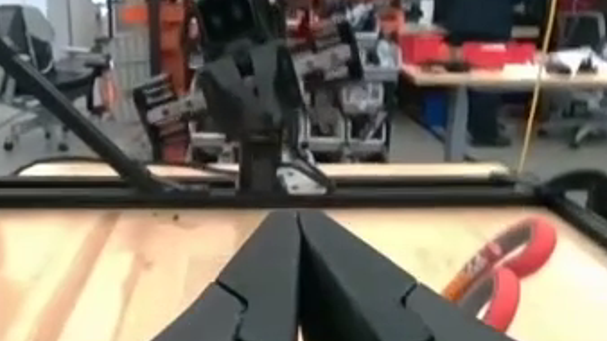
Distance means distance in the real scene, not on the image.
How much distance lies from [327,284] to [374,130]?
226.4 cm

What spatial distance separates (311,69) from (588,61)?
228.0 cm

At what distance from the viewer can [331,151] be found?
2291 mm

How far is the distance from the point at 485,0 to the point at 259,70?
11.501ft

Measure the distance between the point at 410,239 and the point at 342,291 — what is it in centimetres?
60.2

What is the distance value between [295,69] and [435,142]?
125.68 inches

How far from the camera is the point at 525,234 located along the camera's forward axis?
0.27 m

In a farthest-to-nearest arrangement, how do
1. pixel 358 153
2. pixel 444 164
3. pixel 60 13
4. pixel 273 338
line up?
pixel 60 13 > pixel 358 153 > pixel 444 164 > pixel 273 338

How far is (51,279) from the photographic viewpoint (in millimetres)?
537

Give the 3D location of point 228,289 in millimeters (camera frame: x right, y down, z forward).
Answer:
(-9, 15, 73)

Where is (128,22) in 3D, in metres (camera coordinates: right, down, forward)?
(-0.786, -0.664, 2.509)

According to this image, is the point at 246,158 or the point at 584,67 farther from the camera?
the point at 584,67

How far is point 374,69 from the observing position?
2191mm

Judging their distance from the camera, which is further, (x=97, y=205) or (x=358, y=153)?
(x=358, y=153)

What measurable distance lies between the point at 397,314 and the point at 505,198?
74.0 centimetres

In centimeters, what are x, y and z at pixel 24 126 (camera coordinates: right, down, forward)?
(-175.7, -27.3, 347.7)

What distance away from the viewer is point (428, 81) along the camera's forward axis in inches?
89.91

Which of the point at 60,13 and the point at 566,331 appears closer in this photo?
the point at 566,331

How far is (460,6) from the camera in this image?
367.5cm

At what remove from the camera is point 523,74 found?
2320mm

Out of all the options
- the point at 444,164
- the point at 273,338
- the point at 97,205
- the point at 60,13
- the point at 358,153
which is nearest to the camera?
the point at 273,338

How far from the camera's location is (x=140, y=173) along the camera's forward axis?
2.344 ft

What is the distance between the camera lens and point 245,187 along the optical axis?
731 mm
